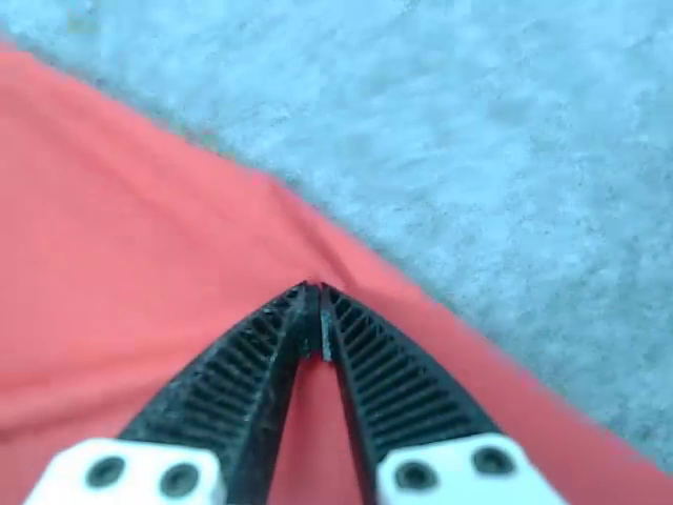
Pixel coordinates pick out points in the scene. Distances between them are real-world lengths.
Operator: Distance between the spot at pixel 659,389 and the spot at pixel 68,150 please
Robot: 7.3 inches
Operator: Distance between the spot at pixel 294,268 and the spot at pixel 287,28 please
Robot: 2.8 inches
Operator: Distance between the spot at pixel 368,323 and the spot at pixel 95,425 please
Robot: 3.4 inches
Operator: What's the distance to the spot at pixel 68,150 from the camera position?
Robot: 5.7 inches
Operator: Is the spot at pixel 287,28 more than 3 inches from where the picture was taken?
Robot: yep
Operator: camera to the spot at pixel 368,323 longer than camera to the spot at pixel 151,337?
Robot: nope
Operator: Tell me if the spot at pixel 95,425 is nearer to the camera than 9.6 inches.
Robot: yep
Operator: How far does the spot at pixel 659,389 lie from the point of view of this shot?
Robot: 5.3 inches
